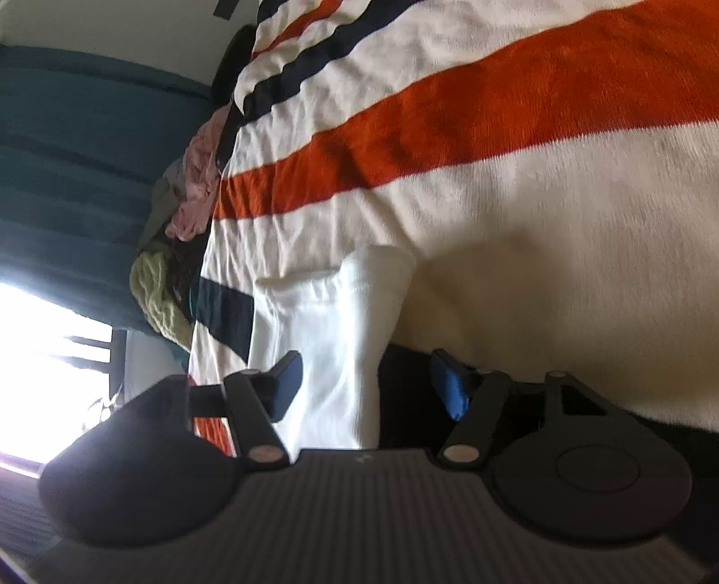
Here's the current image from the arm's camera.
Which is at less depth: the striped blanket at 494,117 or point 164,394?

point 164,394

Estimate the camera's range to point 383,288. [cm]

16.4

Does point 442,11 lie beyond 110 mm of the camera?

Yes

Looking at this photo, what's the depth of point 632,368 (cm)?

8.7

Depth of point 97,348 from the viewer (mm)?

1420

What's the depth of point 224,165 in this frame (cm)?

103.0

